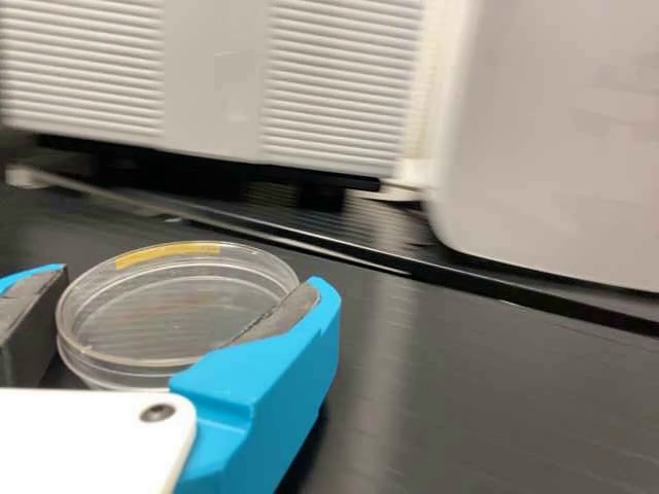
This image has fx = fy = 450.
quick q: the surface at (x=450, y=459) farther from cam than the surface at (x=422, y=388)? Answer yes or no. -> no
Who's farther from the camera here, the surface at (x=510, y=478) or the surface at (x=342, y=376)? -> surface at (x=342, y=376)
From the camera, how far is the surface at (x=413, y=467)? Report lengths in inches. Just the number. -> 4.7
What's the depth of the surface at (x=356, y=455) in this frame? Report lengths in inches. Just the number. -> 4.7
